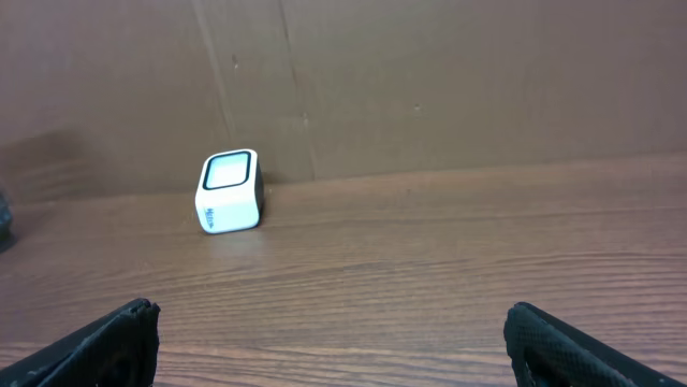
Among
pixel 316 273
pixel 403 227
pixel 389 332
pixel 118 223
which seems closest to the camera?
pixel 389 332

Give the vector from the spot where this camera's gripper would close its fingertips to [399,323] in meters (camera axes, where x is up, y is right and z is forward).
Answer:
(-0.087, 0.055, 0.228)

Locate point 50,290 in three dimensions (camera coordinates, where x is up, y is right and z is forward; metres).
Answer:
(-0.130, -0.382, 0.455)

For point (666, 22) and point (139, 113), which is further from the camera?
point (139, 113)

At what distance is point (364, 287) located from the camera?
1.224 ft

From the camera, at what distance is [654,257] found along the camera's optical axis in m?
0.350

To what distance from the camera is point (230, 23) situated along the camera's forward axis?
559mm

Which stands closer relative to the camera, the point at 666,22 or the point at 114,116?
the point at 666,22

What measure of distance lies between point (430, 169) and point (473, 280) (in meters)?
0.288

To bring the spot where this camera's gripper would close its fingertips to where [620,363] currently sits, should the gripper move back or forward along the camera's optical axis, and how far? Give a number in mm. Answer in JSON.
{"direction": "back", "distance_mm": 33}

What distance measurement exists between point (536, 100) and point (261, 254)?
47.5 centimetres

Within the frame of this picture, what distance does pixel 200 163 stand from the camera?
68.2 cm

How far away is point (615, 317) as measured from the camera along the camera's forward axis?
0.294 m

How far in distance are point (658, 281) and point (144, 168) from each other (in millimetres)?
807

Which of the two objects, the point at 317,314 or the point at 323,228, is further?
the point at 323,228

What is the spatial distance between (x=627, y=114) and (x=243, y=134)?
2.070 ft

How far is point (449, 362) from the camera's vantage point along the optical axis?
0.279m

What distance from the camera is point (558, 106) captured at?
54.0 centimetres

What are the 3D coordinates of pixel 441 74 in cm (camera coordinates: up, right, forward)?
(18.4, 15.9, 54.5)

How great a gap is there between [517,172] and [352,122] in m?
0.283

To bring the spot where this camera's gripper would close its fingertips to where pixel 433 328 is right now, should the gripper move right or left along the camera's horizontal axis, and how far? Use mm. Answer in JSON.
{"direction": "right", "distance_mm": 84}

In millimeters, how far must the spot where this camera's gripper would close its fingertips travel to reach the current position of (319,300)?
284

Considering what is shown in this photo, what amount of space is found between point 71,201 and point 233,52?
514 mm

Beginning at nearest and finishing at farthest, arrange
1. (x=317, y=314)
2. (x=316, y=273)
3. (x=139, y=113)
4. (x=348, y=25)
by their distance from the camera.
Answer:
(x=317, y=314) → (x=316, y=273) → (x=348, y=25) → (x=139, y=113)

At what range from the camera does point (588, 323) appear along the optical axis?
29.2 centimetres

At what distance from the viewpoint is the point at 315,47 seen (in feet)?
1.827

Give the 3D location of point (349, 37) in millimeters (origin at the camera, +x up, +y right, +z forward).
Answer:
(242, 14, 542)
